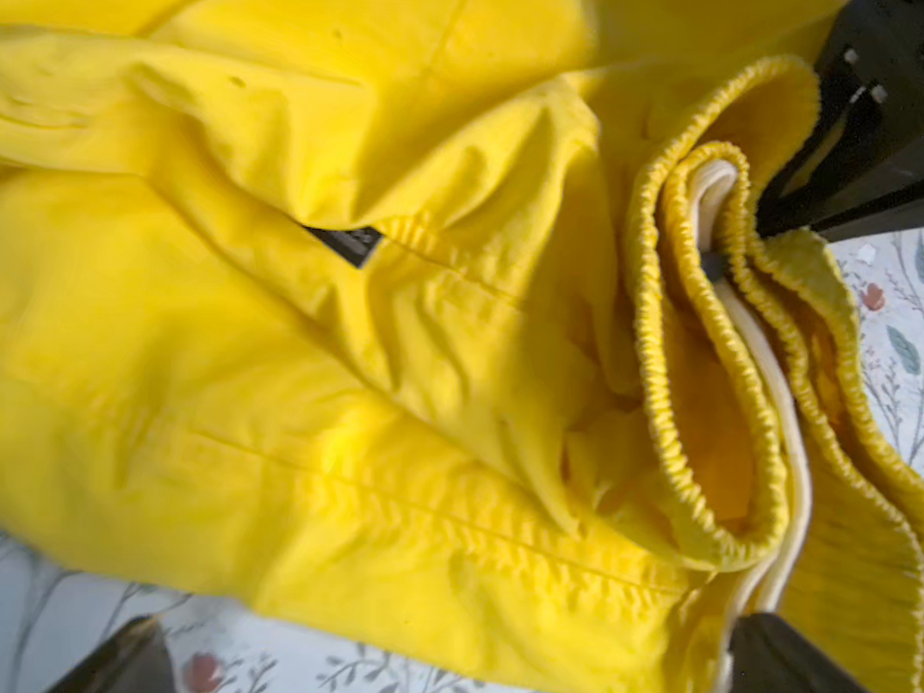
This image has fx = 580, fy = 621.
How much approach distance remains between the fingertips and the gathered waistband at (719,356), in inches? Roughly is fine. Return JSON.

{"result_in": 3}

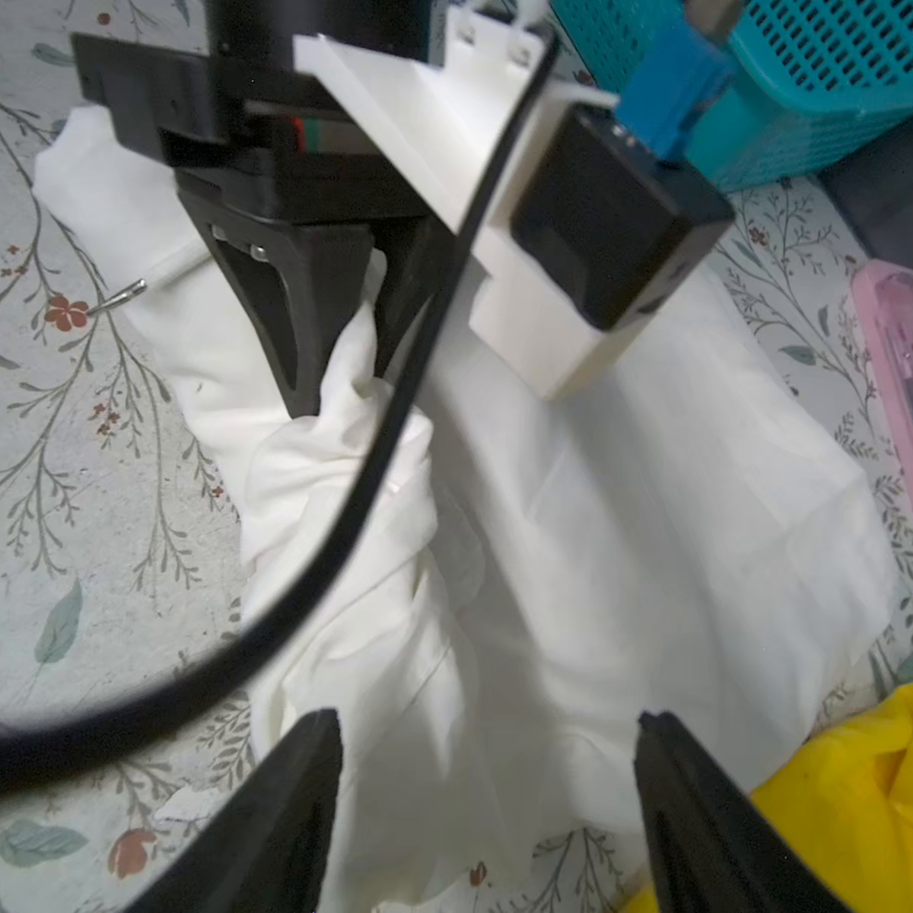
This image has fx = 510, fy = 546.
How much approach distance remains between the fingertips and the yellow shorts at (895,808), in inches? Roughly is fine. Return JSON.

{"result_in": 3}

